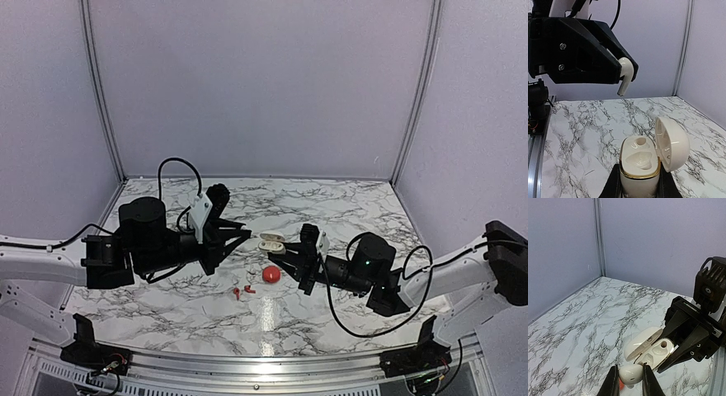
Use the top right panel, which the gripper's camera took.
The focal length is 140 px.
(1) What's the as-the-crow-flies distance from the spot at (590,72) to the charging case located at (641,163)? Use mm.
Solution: roughly 80 mm
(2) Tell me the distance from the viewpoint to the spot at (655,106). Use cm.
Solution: roughly 69.4 cm
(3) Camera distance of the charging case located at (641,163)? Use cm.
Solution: roughly 7.2 cm
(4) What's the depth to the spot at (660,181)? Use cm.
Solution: roughly 7.3 cm
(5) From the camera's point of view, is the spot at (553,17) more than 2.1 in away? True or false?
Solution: true
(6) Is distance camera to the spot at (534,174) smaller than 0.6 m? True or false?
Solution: true
